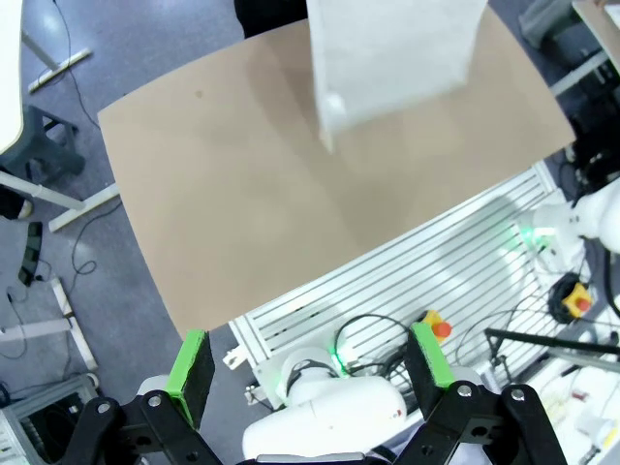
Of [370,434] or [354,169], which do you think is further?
[354,169]

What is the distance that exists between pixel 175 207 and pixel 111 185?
44.20 inches

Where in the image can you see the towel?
[392, 49]

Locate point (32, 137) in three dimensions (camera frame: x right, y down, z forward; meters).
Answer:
(-1.243, -0.464, 1.190)

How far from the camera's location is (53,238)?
5.127ft

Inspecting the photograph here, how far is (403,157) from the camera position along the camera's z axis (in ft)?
2.49

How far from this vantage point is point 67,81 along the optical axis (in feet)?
5.41

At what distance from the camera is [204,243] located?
71.6 centimetres

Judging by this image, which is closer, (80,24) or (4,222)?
(4,222)

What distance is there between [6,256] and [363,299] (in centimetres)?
204.0

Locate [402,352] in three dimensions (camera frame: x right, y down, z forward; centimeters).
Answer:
(23.2, 27.5, 81.5)

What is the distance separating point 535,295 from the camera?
0.89 metres

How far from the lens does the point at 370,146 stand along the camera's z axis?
75.8cm

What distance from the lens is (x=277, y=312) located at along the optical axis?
2.765ft

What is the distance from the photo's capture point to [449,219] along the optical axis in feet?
2.92

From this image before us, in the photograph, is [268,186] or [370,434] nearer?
[370,434]

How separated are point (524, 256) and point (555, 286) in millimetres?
155

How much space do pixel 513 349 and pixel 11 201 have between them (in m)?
2.33
